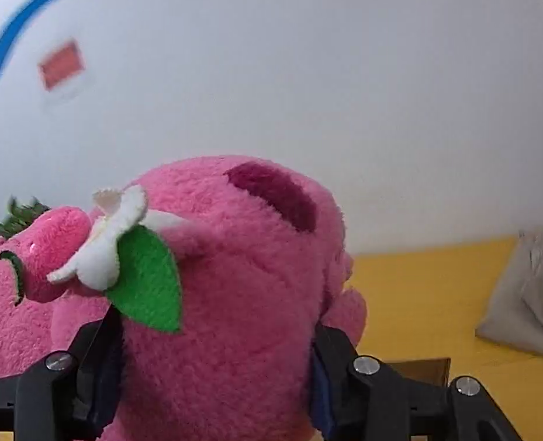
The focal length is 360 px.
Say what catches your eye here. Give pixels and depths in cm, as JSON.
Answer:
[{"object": "green leaf", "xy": [123, 254], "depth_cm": 7.6}]

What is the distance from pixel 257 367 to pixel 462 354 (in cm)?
51.9

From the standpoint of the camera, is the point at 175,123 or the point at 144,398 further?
the point at 175,123

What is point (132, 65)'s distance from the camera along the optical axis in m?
0.875

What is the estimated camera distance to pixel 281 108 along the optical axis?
0.802 metres

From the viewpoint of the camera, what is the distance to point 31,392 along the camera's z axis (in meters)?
0.055

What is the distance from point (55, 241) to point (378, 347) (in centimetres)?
56.3

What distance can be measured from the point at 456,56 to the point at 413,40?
0.327 ft

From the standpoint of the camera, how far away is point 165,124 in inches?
36.22

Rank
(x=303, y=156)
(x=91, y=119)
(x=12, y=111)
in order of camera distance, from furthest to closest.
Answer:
(x=12, y=111) > (x=91, y=119) > (x=303, y=156)

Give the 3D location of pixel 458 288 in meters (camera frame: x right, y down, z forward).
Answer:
(0.367, 0.134, 0.625)

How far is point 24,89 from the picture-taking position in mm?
1054

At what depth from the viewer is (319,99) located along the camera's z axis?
76.5 cm

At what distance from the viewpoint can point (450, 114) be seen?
68.1 centimetres

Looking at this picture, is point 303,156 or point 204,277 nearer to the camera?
point 204,277

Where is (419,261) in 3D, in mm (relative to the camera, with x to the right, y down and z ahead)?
(336, 95, 761)

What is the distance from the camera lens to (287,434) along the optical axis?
90mm

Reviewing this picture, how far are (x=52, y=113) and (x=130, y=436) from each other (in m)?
1.277
